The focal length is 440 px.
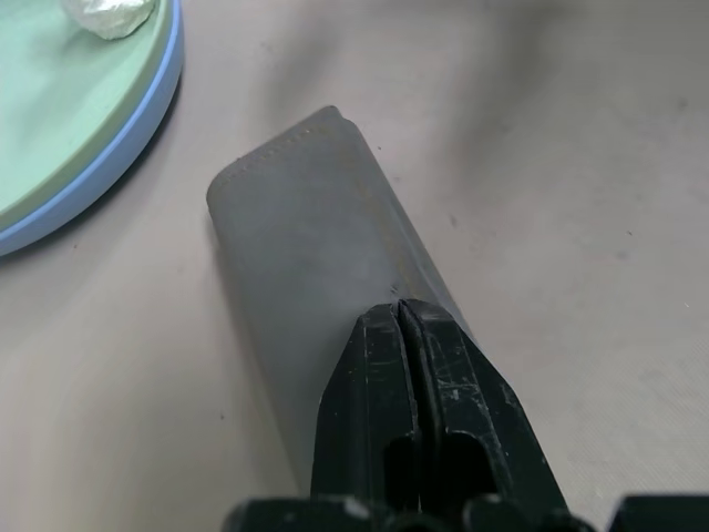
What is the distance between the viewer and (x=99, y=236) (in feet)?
0.588

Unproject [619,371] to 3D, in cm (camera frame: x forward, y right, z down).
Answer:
(12.0, 7.3, 2.8)

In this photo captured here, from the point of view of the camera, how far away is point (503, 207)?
0.469ft

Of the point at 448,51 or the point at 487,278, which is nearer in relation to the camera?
the point at 487,278

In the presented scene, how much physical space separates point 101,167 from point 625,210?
196 mm

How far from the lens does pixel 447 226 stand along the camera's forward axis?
0.477ft

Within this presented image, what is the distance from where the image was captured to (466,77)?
163mm

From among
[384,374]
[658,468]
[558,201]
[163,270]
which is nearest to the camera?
[384,374]

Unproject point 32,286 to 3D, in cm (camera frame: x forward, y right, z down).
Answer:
(17.9, -13.3, 0.6)

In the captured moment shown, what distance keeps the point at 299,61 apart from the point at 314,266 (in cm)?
11.6

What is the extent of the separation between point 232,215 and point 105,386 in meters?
0.083

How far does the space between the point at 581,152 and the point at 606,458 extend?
0.308ft

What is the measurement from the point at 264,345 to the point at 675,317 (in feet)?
0.373

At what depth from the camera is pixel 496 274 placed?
13.6 cm

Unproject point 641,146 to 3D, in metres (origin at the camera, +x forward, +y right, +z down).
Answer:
(0.140, 0.093, -0.041)

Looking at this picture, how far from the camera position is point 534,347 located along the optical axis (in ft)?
0.416

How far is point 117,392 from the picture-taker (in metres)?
0.153

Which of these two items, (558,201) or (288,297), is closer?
(288,297)

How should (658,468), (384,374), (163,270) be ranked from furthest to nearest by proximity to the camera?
(163,270) → (658,468) → (384,374)

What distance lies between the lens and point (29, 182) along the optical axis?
177 millimetres

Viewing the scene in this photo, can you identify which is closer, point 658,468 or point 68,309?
point 658,468

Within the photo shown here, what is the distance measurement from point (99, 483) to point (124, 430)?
18mm

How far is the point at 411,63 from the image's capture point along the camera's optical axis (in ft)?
0.563
